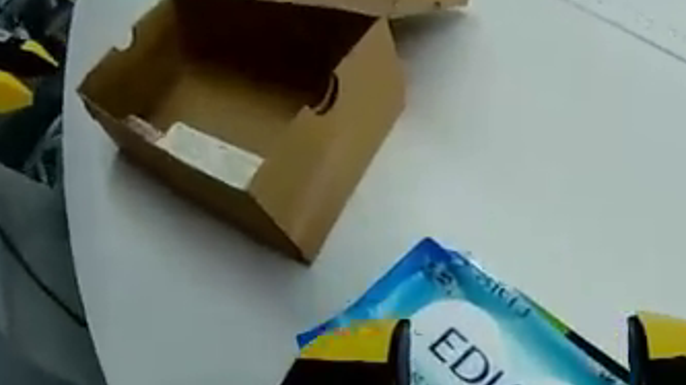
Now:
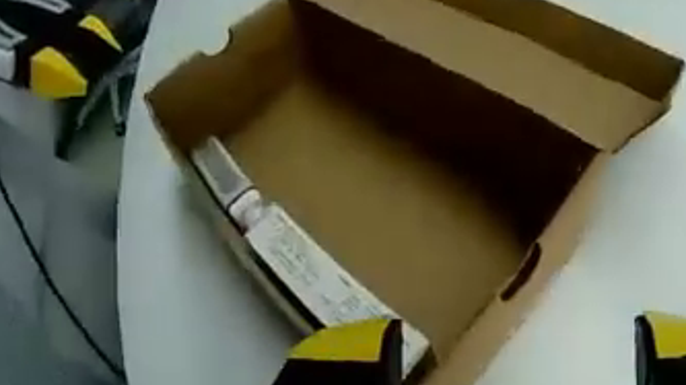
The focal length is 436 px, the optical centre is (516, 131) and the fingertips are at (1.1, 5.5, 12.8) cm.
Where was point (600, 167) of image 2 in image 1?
[402, 50]
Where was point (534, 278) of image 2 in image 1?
[350, 113]
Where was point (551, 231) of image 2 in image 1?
[344, 67]
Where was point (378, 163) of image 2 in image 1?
[254, 100]
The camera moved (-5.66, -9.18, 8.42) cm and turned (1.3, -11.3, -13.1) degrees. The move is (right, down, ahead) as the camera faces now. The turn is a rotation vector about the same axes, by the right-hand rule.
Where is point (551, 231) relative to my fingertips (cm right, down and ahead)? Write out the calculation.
In image 1: (344, 67)
Lens distortion: small
Without the rotation = (344, 67) rotated by (-1.3, 11.3, 13.1) degrees = (454, 54)
Shift in y = 54 − 231 = -177 px
Pixels from centre = 54 − 131 = -77 px
Depth = (focal length × move down − pixels from centre × move ahead) ÷ shift = (436 × (-9.18) − (-77) × 8.42) ÷ (-177) = (-4002.48 − (-648.34)) ÷ (-177) = -3354.14 ÷ (-177) = 18.9 cm
Right of the camera ≈ 1.5 cm
Down from the camera ≈ 4.5 cm
Offset = (right, down, depth) − fingertips = (1.5, 4.5, 18.9) − (1.1, 5.5, 12.8) = (0.4, -1.0, 6.1) cm
If I closed now, would that point be between the fingertips? no
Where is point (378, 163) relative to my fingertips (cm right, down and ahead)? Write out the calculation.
In image 1: (254, 100)
Lens distortion: too large to triangulate
Depth ≈ 30.7 cm
Right of the camera ≈ -10.2 cm
Down from the camera ≈ 2.4 cm
Offset = (right, down, depth) − fingertips = (-10.2, 2.4, 30.7) − (1.1, 5.5, 12.8) = (-11.3, -3.1, 17.9) cm
If I closed now, would that point be between the fingertips? no
